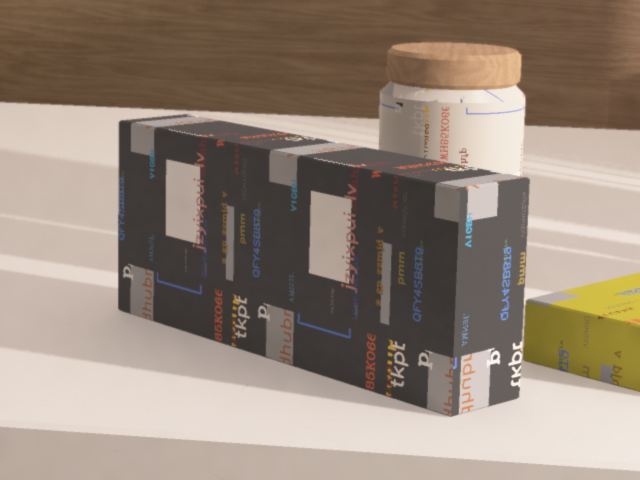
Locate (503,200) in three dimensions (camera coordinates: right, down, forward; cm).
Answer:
(6.7, -1.4, 67.0)

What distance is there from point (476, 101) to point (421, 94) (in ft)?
0.079

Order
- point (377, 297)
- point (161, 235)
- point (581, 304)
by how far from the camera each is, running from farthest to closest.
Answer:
point (161, 235)
point (581, 304)
point (377, 297)

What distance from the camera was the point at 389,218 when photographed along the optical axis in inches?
26.80

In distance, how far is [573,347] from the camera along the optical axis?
0.729 metres

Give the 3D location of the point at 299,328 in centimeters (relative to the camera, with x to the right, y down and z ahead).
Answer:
(-0.8, 3.5, 72.6)

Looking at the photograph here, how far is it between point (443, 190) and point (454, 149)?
0.445ft

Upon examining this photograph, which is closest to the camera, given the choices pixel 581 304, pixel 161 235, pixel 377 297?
pixel 377 297

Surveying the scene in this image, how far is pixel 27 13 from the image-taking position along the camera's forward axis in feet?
13.238

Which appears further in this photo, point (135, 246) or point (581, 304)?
point (135, 246)

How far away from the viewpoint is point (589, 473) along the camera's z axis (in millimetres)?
626

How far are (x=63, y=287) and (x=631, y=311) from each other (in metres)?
0.277

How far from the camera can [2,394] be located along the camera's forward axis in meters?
0.686

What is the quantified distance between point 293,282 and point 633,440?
0.154 m

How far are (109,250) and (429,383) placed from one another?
0.305 m

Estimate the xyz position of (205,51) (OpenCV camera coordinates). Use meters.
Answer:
(-0.242, -0.398, 3.859)

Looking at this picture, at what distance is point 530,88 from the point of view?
3562 millimetres

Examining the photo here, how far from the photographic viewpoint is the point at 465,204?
25.82 inches

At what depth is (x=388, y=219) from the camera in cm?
68.1

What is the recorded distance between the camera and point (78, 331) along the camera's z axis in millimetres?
778

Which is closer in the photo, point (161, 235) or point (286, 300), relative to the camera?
point (286, 300)

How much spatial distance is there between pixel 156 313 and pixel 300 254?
101 millimetres
